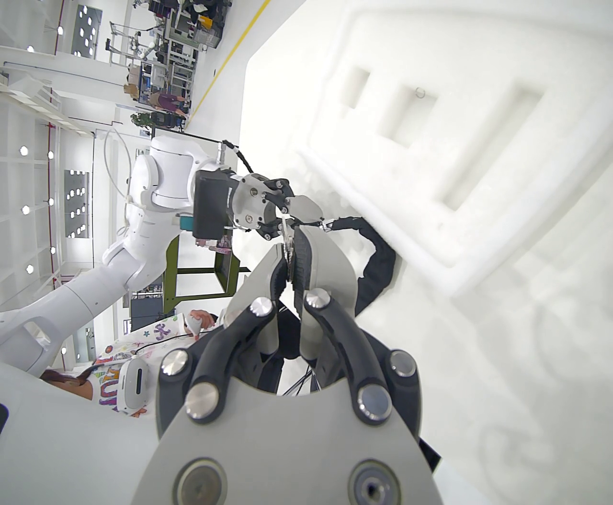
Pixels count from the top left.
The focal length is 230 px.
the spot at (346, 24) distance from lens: 0.3 meters
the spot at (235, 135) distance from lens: 2.8 meters
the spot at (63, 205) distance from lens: 5.4 meters
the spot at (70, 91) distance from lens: 4.2 meters
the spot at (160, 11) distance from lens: 3.8 meters
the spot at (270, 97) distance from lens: 0.5 meters
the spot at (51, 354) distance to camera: 0.4 meters
